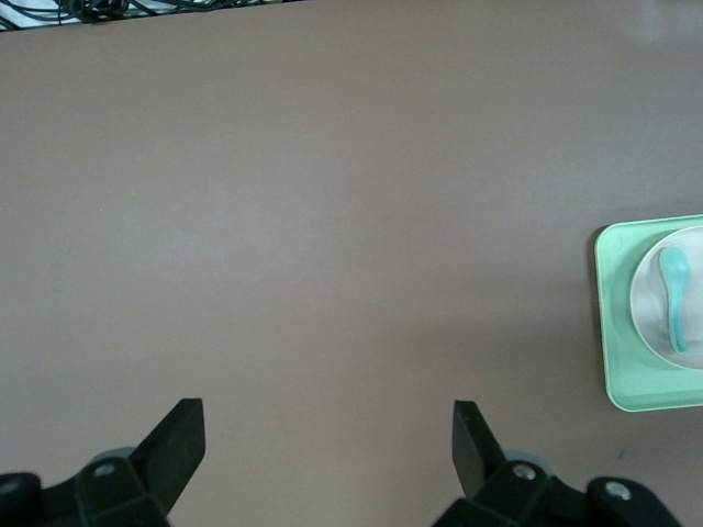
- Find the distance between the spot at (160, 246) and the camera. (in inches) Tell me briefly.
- The spot at (160, 246) appears at a camera distance of 24.0 inches.
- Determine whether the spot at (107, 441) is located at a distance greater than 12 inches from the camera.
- Yes.
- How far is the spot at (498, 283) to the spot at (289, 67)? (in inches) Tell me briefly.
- The estimated distance from the spot at (289, 67) to the spot at (498, 283) is 16.7 inches.
